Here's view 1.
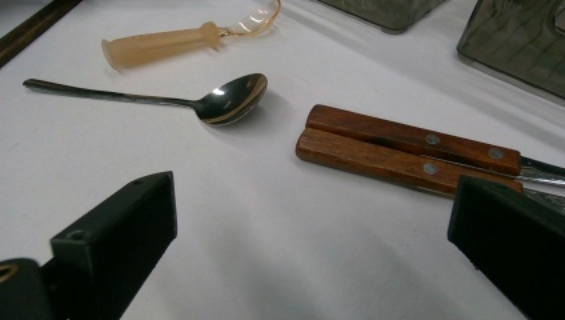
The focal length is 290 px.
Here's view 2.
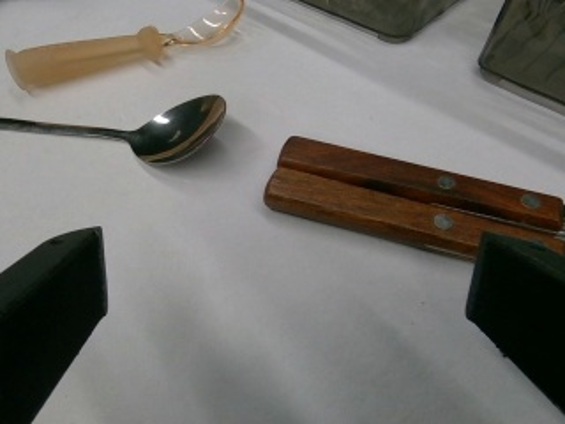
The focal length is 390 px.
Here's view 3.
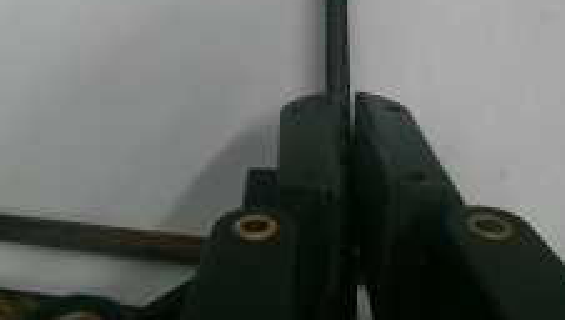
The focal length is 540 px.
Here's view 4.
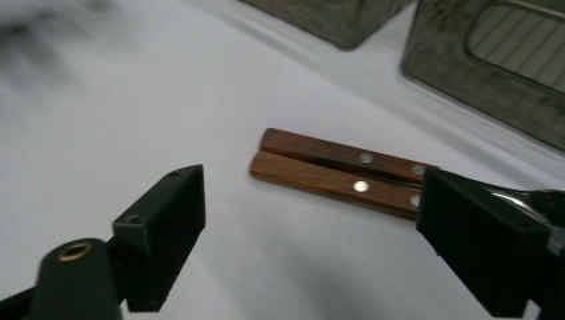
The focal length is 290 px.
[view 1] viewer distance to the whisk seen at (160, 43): 202 mm
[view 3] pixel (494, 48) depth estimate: 125 mm
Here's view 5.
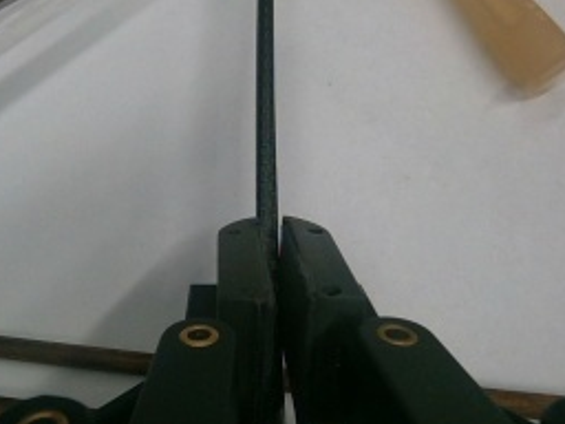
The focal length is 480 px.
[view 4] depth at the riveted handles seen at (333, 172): 152 mm
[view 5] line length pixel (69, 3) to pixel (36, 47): 21 mm
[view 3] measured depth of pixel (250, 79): 121 mm
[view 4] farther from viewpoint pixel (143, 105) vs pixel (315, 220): Pixel (143, 105)
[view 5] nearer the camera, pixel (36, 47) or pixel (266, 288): Pixel (266, 288)
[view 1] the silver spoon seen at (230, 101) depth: 158 mm
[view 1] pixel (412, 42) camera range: 193 mm
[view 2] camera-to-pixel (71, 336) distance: 68 mm
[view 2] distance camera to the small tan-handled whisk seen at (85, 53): 192 mm
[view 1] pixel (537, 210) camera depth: 65 mm
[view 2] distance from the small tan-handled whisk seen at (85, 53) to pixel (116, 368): 162 mm
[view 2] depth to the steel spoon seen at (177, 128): 154 mm
